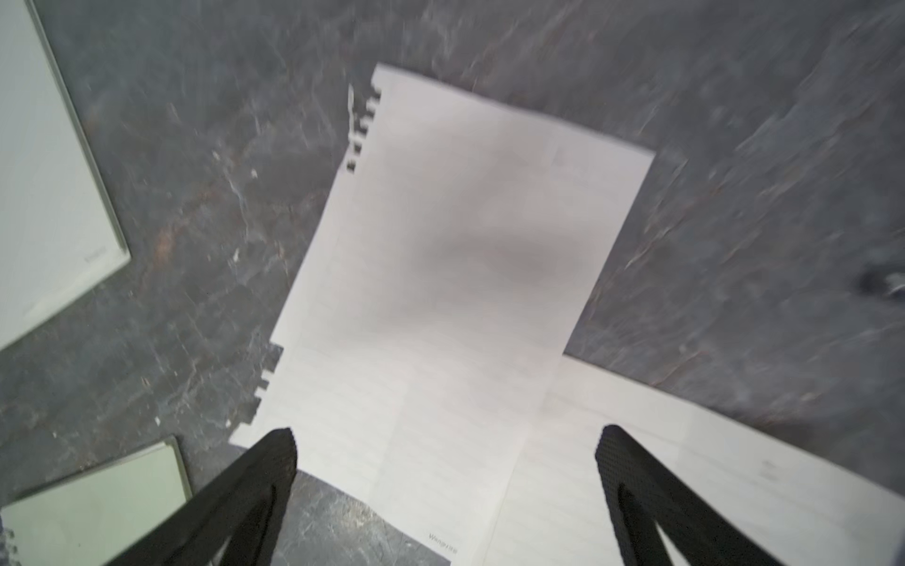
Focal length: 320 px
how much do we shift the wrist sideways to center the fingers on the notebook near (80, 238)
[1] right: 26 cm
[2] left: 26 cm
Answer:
[2] left: 26 cm
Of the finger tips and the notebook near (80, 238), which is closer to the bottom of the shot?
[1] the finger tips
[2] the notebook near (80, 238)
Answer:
[1] the finger tips
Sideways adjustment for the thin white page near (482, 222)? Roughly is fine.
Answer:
Right: 2 cm.
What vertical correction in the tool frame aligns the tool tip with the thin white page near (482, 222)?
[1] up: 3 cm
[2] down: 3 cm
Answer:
[1] up: 3 cm
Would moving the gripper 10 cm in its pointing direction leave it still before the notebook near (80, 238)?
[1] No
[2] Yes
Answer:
[2] Yes
